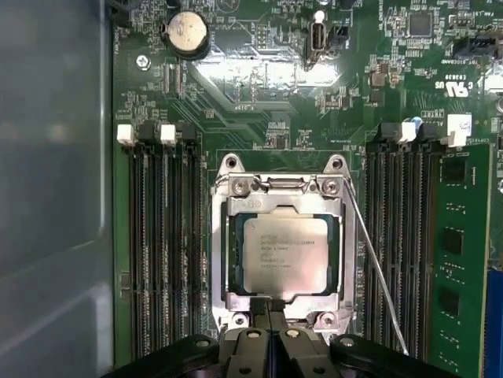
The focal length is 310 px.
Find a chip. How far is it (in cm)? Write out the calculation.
Location: (420, 21)
Edges: (409, 24), (431, 24)
Size in the image = 431 - 409 = 22 px
Physical size ≈ 1.2 cm
Distance from the camera = focal length · physical size / size in the image = 310 · 1.2 / 22 = 16.9 cm
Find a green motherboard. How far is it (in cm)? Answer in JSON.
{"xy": [262, 100], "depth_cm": 16.4}
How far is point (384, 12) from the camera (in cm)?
16.4
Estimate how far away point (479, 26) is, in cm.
16.4
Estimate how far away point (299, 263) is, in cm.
15.8
